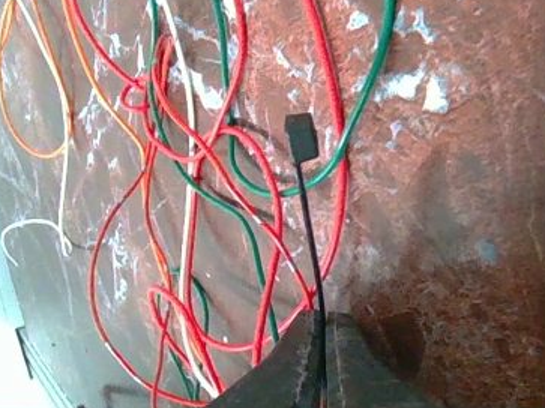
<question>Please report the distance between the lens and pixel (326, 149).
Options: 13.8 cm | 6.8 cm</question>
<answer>13.8 cm</answer>
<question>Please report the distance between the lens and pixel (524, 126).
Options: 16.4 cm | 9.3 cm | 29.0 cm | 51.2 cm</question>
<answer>9.3 cm</answer>
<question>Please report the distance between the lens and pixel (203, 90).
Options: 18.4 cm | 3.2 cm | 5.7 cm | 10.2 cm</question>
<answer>18.4 cm</answer>
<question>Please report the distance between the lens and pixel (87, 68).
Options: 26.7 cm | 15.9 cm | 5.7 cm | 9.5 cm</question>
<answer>26.7 cm</answer>
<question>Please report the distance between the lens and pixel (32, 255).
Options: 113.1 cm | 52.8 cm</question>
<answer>52.8 cm</answer>
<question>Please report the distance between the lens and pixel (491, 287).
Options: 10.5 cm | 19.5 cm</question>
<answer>10.5 cm</answer>
